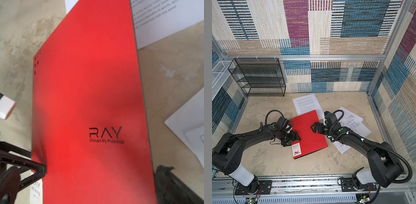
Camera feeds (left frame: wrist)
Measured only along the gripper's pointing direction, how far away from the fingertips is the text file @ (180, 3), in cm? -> To be level with the text file @ (180, 3), the gripper must still advance 13 centimetres.
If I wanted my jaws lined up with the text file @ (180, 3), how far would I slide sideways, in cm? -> The side-to-side move that centers the gripper on the text file @ (180, 3) is 11 centimetres right.
